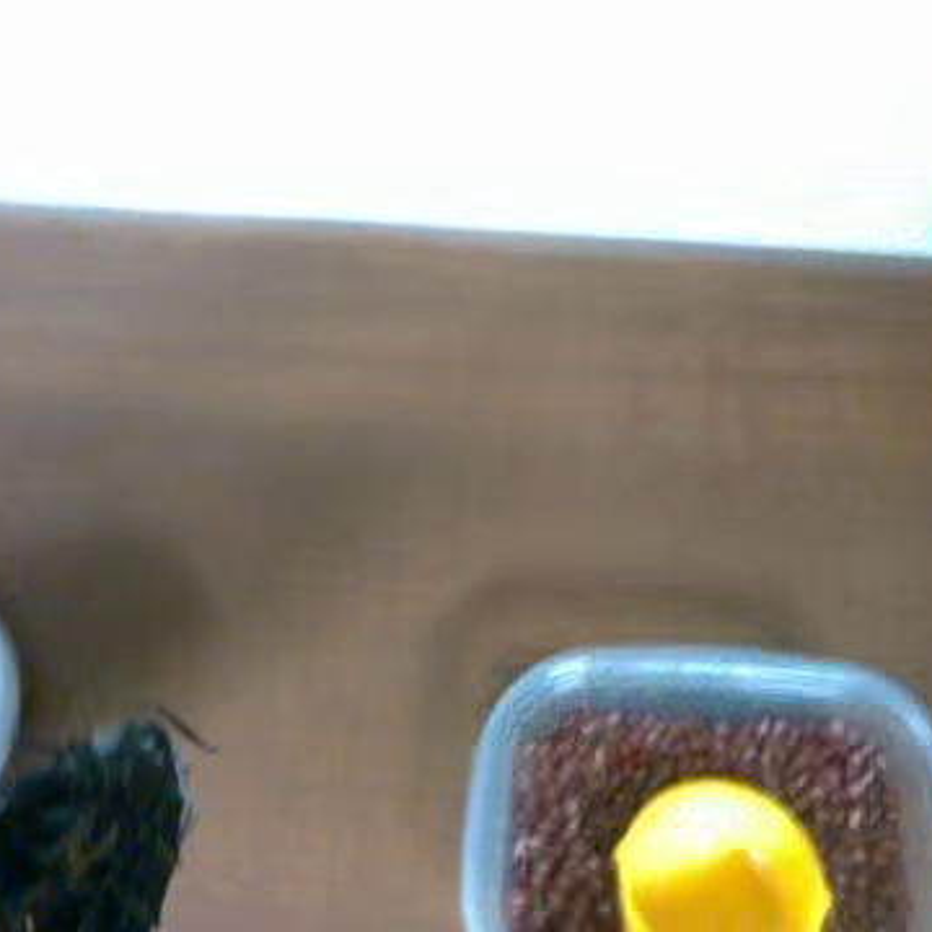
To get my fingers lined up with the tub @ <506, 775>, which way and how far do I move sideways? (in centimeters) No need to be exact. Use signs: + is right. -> -3
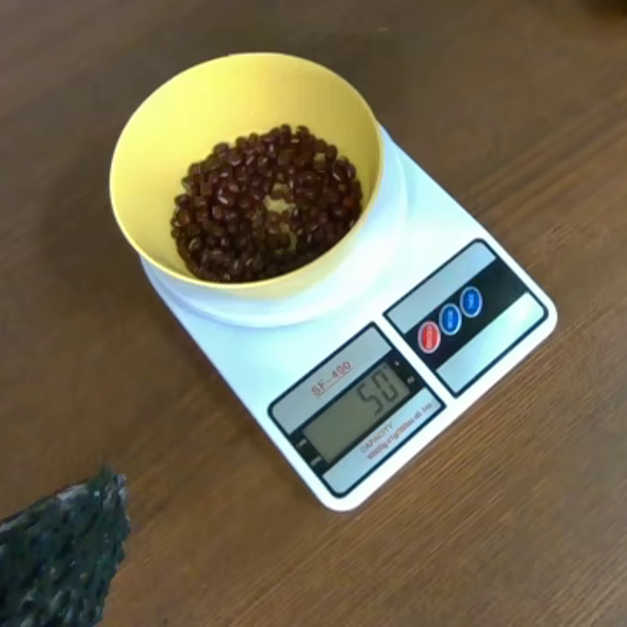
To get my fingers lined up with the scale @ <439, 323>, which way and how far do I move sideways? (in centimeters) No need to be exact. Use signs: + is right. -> 2
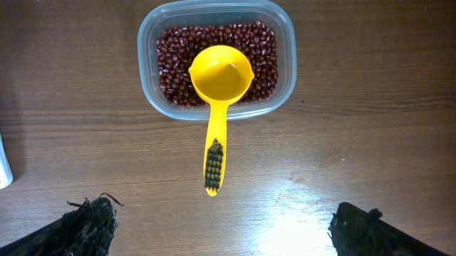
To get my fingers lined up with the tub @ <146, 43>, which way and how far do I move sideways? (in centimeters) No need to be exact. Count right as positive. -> -8
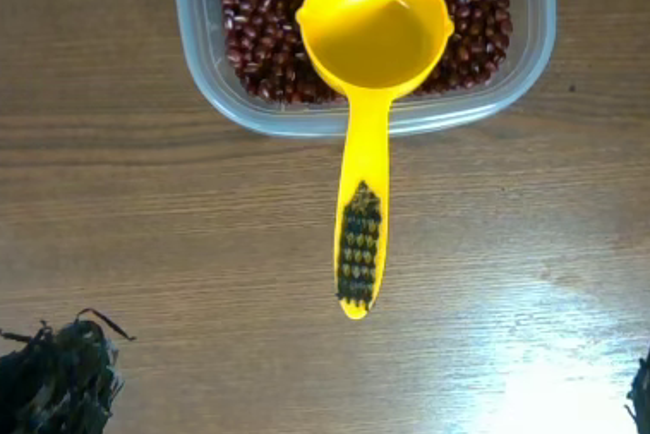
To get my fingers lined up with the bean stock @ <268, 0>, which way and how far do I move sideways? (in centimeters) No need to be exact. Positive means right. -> -5
